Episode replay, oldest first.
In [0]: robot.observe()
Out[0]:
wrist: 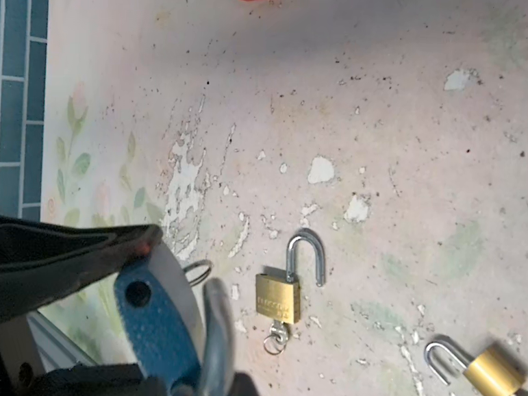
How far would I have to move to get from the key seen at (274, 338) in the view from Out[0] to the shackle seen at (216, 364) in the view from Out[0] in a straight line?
0.288 m
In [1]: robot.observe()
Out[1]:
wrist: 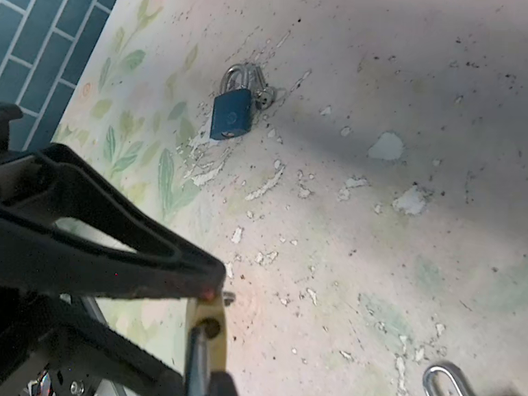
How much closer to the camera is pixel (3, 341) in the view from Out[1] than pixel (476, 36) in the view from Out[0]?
0.116 m
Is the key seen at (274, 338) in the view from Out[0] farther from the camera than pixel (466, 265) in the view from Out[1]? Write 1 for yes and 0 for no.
1
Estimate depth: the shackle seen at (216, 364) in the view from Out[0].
0.090 m
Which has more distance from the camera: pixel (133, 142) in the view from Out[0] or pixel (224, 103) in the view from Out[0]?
pixel (133, 142) in the view from Out[0]
